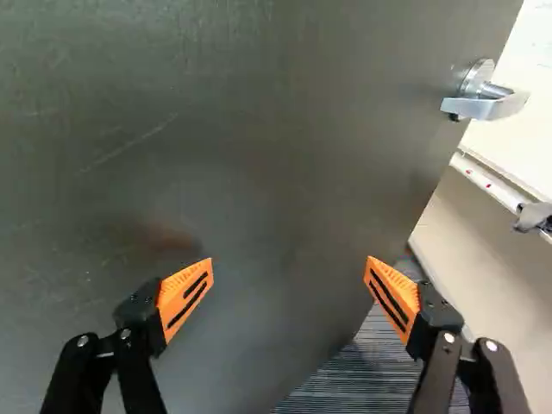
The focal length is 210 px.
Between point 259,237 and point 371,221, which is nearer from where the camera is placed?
point 259,237

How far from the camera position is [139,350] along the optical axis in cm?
9.5

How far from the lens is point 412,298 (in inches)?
4.99

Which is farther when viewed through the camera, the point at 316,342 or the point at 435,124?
the point at 316,342

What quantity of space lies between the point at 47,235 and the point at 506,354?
0.250 m

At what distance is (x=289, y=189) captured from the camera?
0.682ft

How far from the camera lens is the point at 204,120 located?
13.3cm

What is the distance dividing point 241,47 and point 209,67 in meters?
0.024

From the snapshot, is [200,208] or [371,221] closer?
[200,208]

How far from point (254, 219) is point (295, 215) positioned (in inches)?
2.07

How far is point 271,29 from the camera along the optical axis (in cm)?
12.6

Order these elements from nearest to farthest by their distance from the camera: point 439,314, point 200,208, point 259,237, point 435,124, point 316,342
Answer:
1. point 439,314
2. point 200,208
3. point 259,237
4. point 435,124
5. point 316,342

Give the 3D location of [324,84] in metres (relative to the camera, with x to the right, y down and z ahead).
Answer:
(0.034, -0.106, 0.166)

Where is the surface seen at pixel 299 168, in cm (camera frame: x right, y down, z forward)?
(1.6, -4.6, 20.0)

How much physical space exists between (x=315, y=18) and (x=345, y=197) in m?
0.185

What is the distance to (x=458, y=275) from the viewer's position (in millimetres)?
1019

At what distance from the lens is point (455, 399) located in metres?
0.786

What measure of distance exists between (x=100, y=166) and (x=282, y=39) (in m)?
0.136

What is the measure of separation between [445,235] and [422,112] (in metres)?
1.158

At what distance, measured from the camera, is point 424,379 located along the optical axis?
0.082m

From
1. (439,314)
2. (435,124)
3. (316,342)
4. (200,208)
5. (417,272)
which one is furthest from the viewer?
(417,272)

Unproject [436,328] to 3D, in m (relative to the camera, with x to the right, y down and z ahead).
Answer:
(0.081, 0.059, 0.107)

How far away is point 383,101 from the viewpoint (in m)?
0.213
